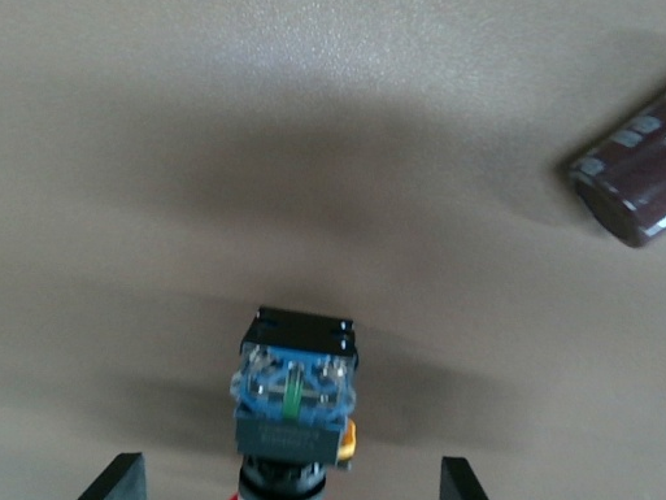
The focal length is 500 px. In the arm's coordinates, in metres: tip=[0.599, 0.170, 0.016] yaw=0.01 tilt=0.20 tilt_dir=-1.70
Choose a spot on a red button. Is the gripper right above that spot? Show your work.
Red button: pixel (290, 426)
Spot straight below the gripper: (297, 468)
Offset right in the image: about -0.001 m
Offset up in the image: about 0.021 m
Image right, in the arm's axes = (cos(yaw), sin(yaw)) = (cos(0.01), sin(0.01)) = (1.000, 0.010)
Image up, in the arm's axes = (-sin(yaw), cos(yaw)) = (-0.010, 1.000)
Move = offset right * image right + offset up * image up = -0.001 * (1.000, 0.010) + 0.021 * (-0.010, 1.000) = (-0.001, 0.021) m
Goal = tip + move = (0.599, 0.170) + (-0.001, 0.021) = (0.598, 0.191) m
Length of the move = sqrt((-0.001)^2 + 0.021^2) = 0.021 m
Lined up (within 0.02 m)? 0.021 >= 0.02, so no
